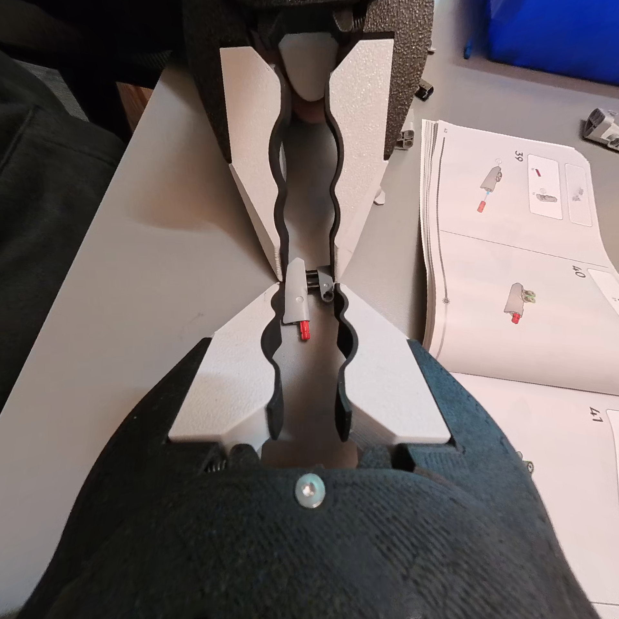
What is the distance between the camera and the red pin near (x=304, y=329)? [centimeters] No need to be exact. 14 cm
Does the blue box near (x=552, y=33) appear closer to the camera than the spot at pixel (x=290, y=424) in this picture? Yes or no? no
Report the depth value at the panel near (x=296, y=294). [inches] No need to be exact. 6 in
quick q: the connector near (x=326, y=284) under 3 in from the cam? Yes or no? no
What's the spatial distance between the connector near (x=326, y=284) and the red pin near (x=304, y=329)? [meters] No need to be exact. 0.03 m
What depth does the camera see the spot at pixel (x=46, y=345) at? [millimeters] 136 mm
